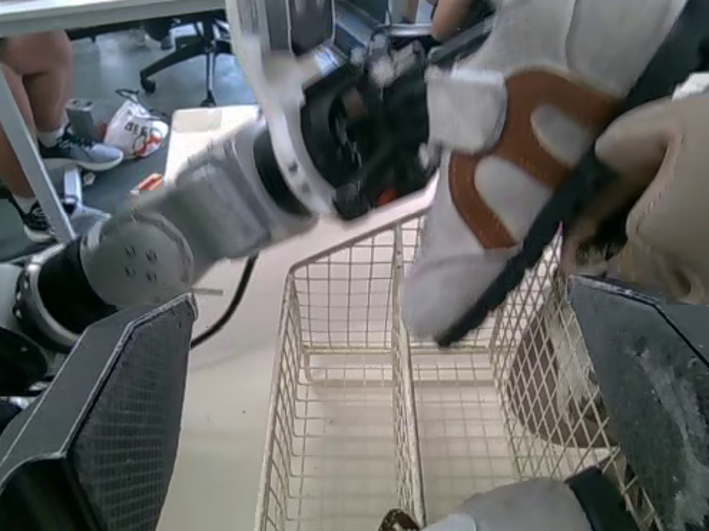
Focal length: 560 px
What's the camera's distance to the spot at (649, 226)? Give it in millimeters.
141 mm.
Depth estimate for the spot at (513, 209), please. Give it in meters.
0.184 m.
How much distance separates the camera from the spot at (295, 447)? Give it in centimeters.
37.4 cm.
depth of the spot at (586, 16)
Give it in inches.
6.1 in.
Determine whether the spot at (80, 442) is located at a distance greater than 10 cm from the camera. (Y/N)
N.
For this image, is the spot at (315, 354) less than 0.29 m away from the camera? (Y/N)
N.
